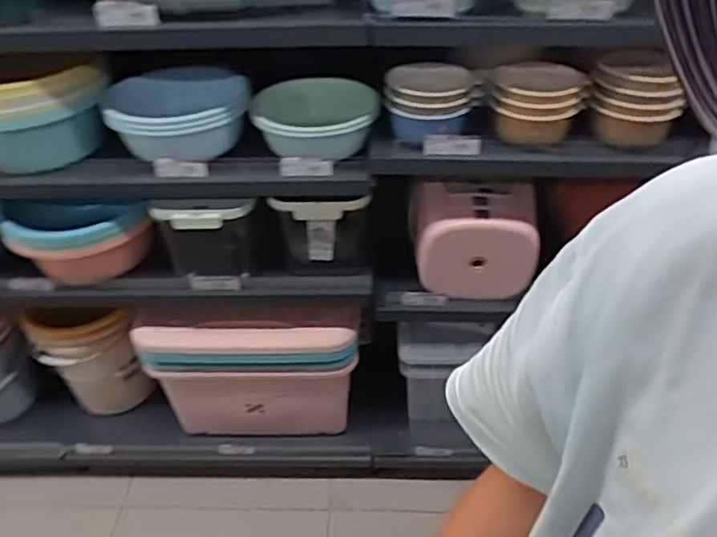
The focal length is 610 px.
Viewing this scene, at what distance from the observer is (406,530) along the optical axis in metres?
1.758

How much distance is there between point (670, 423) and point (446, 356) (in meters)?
1.309

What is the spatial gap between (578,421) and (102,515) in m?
1.864

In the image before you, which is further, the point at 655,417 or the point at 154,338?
the point at 154,338

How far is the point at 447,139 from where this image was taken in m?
1.168

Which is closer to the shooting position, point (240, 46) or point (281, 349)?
point (240, 46)

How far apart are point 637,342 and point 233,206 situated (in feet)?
3.534

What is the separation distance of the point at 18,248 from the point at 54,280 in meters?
0.119

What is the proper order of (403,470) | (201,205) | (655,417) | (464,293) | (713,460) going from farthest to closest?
(403,470) > (464,293) > (201,205) > (655,417) > (713,460)

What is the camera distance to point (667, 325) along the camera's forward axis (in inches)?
11.06

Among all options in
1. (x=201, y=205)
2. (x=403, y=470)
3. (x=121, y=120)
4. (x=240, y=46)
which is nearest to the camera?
(x=240, y=46)

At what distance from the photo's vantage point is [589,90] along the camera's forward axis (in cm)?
116.5

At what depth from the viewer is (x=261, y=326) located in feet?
5.041

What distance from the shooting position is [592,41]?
109.3 centimetres

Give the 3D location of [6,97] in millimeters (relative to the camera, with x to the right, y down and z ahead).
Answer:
(-668, -325, 1165)

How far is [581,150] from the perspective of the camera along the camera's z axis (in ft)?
3.882

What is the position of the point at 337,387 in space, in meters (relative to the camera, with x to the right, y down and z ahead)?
(-0.059, 0.328, 1.688)

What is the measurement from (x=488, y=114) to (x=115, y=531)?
1553 millimetres

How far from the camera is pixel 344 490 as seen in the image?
182.4 centimetres

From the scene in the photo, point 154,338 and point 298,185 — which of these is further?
point 154,338

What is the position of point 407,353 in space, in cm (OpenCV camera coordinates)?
(12.6, 21.9, 157.1)

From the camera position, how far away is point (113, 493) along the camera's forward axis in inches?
73.05

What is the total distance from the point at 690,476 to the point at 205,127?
1.070 metres
